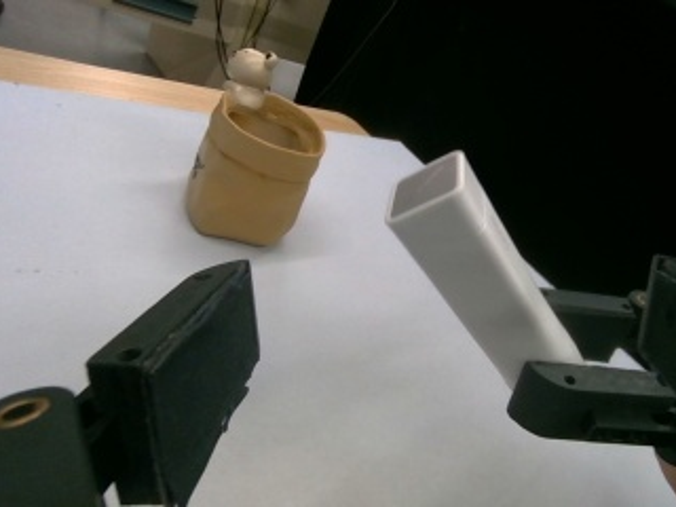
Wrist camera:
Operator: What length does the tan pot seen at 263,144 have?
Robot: About 0.098 metres.
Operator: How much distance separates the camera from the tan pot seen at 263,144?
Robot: About 0.246 metres.
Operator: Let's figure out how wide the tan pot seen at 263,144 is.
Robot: About 0.065 metres.
